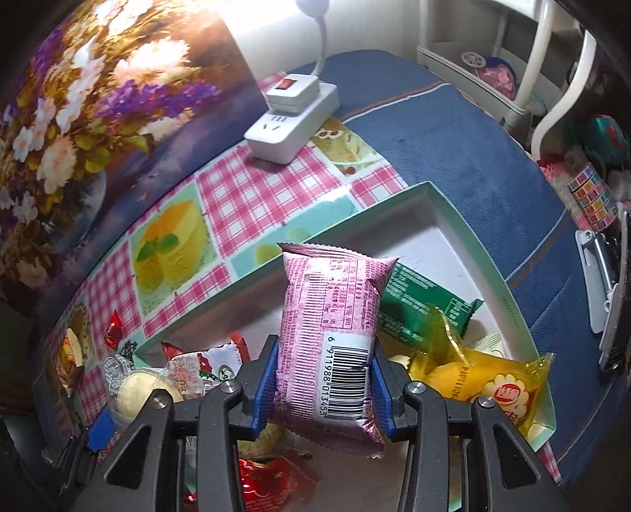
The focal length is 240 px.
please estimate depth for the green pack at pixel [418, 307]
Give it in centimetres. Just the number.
14.1
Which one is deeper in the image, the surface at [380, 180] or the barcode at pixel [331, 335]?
surface at [380, 180]
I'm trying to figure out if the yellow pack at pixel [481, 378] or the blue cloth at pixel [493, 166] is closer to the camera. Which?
yellow pack
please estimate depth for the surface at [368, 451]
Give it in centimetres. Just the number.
9.2
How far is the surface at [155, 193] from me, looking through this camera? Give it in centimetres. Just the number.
23.6
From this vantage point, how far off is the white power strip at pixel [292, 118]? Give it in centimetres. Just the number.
19.7
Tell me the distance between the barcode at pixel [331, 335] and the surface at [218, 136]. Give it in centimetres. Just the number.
25.5
